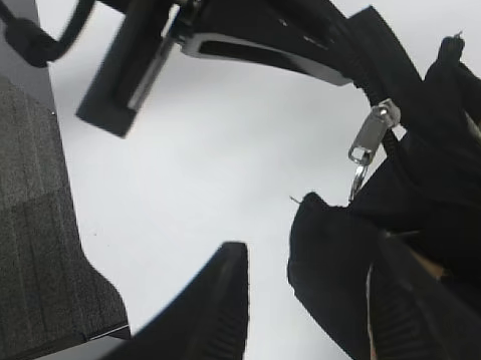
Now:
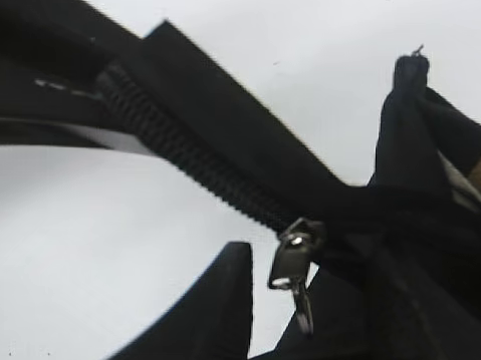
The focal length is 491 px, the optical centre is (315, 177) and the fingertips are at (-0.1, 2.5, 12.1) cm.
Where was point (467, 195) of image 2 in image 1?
[477, 137]
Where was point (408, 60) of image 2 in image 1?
[451, 40]
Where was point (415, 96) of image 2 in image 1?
[452, 65]
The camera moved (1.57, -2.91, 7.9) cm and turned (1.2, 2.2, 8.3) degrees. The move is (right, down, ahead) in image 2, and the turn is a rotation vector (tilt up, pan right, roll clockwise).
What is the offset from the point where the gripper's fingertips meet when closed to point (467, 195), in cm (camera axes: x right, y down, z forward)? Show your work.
Same point in image 1: (477, 137)
Lens distortion: small
Corrected for the turn = (477, 137) rotated by (-1.2, -2.2, -8.3) degrees = (450, 126)
Shift in y = 126 - 195 = -69 px
Pixels from centre = 126 - 177 = -51 px
Depth = (focal length * move down - pixels from centre * move ahead) / shift = (491 * (-2.91) - (-51) * 7.9) / (-69) = (-1428.81 - (-402.9)) / (-69) = -1025.91 / (-69) = 14.9 cm
Right of the camera = (x - centre x) * depth / focal length = (467 - 315) * 14.9 / 491 = 4.6 cm
Down from the camera = (y - centre y) * depth / focal length = (195 - 177) * 14.9 / 491 = 0.5 cm
Offset = (right, down, depth) - fingertips = (4.6, 0.5, 14.9) - (-0.1, 2.5, 12.1) = (4.7, -2.0, 2.8) cm
Would closing now pinch that exact spot? no
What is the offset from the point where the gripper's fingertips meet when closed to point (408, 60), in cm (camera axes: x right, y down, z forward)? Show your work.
Same point in image 1: (451, 40)
Lens distortion: small
Corrected for the turn = (451, 40) rotated by (-1.2, -2.2, -8.3) degrees = (410, 36)
Shift in y = 36 - 60 = -24 px
Pixels from centre = 36 - 177 = -141 px
Depth = (focal length * move down - pixels from centre * move ahead) / shift = (491 * (-2.91) - (-141) * 7.9) / (-24) = (-1428.81 - (-1113.9)) / (-24) = -314.91 / (-24) = 13.1 cm
Right of the camera = (x - centre x) * depth / focal length = (408 - 315) * 13.1 / 491 = 2.5 cm
Down from the camera = (y - centre y) * depth / focal length = (60 - 177) * 13.1 / 491 = -3.1 cm
Offset = (right, down, depth) - fingertips = (2.5, -3.1, 13.1) - (-0.1, 2.5, 12.1) = (2.6, -5.6, 1.0) cm
Would closing now pinch that exact spot? no
